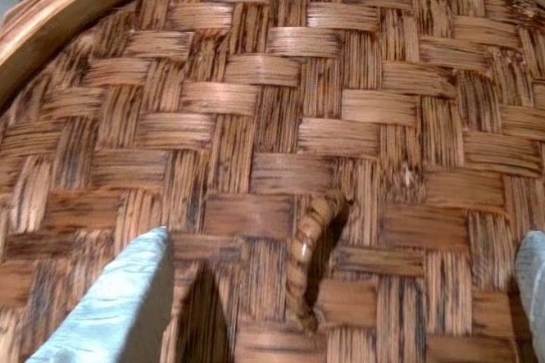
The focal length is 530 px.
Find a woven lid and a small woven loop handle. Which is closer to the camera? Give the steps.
Woven lid: at (284, 83), depth: about 17.3 cm
Small woven loop handle: at (328, 206), depth: about 15.2 cm
Comparison: 15.2 < 17.3
Closer: small woven loop handle
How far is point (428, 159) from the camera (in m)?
0.163
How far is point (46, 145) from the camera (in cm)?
17.2
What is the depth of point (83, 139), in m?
0.171
